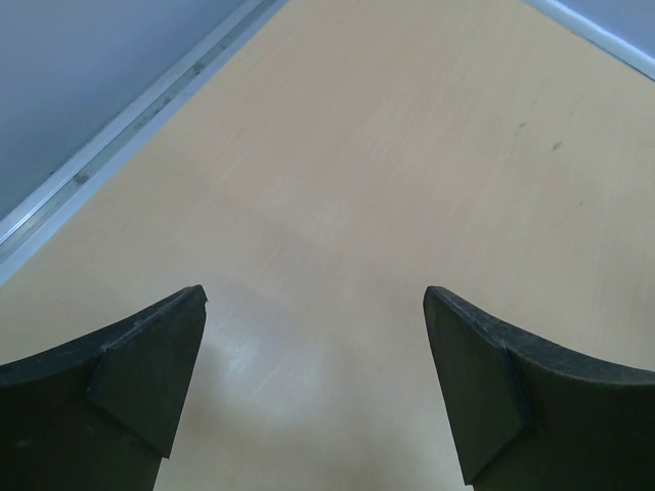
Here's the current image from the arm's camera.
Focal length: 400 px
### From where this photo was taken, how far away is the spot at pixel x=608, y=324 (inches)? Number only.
11.3

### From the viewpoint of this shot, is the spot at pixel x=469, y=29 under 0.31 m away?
No

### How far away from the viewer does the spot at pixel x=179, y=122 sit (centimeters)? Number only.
27.7

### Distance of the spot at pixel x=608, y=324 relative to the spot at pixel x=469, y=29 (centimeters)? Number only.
29.7

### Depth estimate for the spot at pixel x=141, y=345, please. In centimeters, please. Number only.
10.1

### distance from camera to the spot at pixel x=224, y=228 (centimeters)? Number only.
25.1

